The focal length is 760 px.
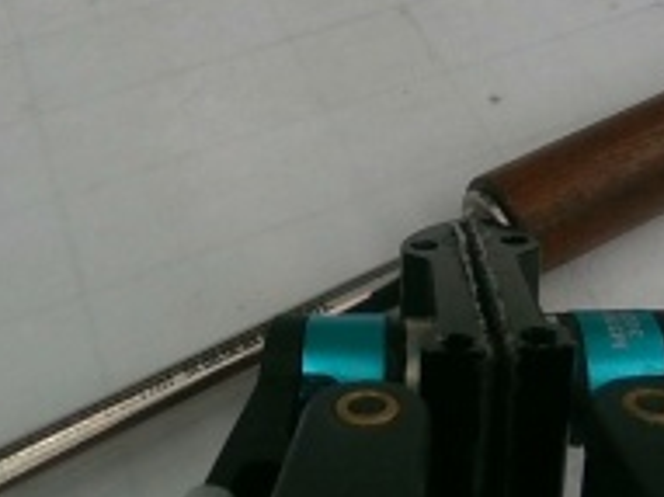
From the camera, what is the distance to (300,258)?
11.9 cm

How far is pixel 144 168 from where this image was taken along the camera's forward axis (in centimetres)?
13.0

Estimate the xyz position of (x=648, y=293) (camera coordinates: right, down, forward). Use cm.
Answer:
(4.8, 0.7, 11.2)

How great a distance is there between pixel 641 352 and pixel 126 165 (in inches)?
3.55

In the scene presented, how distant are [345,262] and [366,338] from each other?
0.121 ft

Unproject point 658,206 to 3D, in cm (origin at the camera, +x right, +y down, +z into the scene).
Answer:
(5.1, -0.7, 11.5)

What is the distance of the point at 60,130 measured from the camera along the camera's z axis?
0.136 m

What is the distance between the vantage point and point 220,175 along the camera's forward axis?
0.421ft

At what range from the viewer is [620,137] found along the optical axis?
0.374 ft

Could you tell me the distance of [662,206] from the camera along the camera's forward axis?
116 mm

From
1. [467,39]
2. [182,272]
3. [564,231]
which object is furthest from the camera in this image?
[467,39]

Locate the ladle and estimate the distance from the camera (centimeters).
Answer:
(624, 175), 11.1 centimeters

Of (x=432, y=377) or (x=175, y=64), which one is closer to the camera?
(x=432, y=377)

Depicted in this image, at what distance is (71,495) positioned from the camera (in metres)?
0.102

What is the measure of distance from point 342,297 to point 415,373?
0.106ft

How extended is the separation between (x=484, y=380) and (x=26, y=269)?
0.261ft

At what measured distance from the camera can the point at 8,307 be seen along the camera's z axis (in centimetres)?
11.7

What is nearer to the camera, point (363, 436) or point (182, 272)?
point (363, 436)
